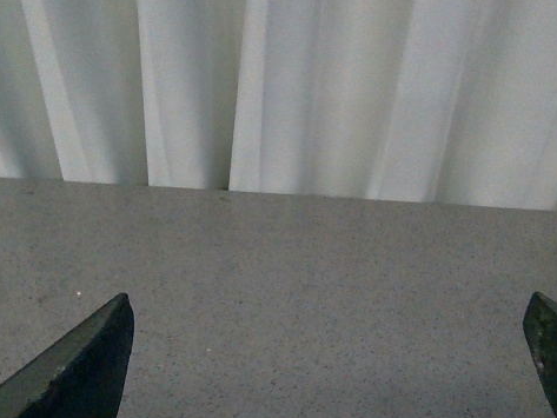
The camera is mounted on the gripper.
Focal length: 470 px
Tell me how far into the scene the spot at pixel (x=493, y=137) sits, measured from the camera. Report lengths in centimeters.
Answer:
64.1
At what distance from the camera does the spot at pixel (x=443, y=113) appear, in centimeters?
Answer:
62.4
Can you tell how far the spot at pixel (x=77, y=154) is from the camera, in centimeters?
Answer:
69.3
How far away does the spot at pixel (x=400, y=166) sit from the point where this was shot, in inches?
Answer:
26.5
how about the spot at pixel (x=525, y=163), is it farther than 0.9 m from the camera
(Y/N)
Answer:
N
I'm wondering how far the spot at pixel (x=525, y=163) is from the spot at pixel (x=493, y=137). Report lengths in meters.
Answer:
0.064
